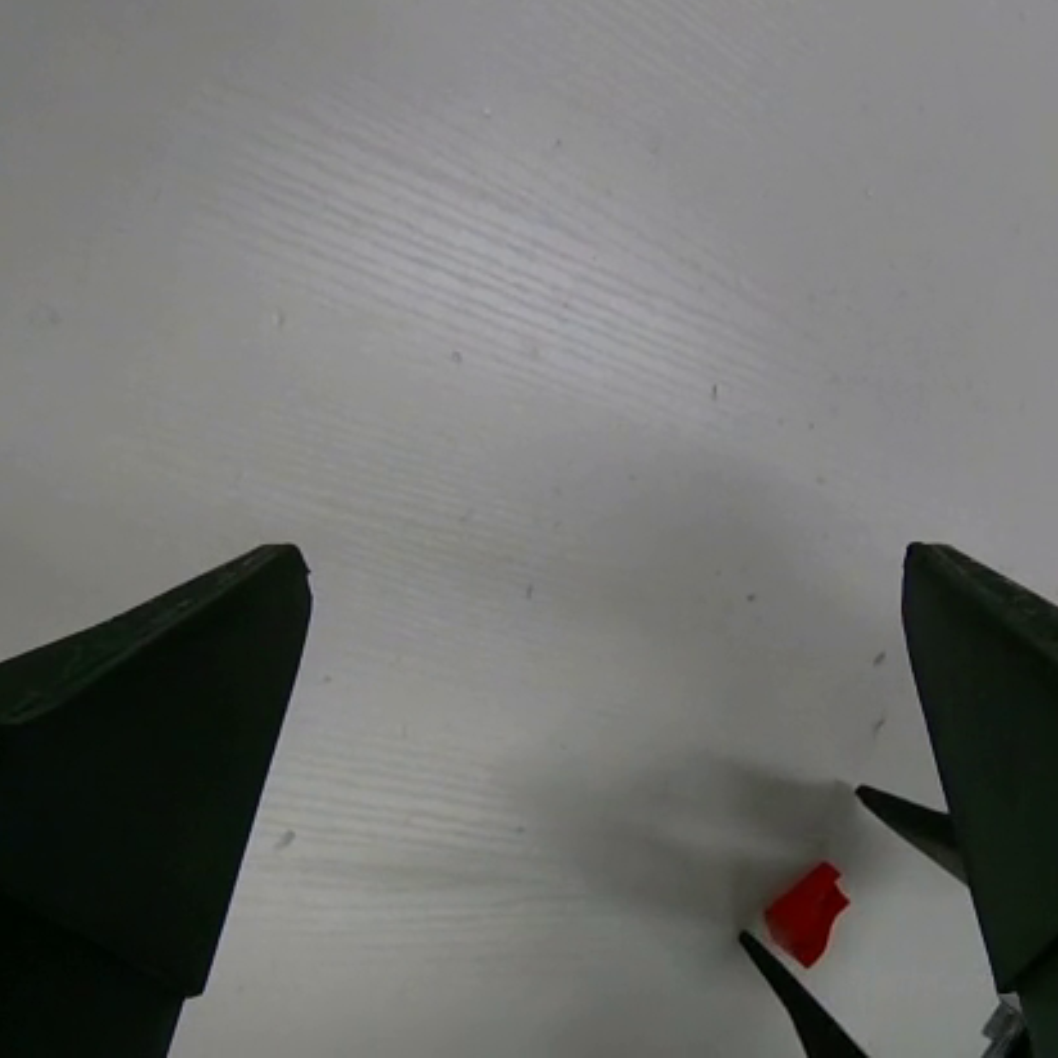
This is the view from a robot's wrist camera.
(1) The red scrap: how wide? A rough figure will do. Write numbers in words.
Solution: Thirty-one millimetres.
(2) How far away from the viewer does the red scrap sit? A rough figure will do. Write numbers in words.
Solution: Three hundred sixty-five millimetres.
